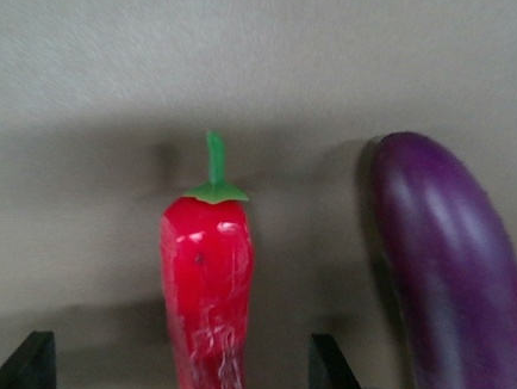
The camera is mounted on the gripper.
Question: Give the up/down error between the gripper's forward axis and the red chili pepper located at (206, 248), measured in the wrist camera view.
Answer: 0.041m up

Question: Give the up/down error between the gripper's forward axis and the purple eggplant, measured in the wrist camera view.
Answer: 0.028m up

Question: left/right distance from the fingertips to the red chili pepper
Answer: 0.009m to the right

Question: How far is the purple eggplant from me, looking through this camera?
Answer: About 0.142m

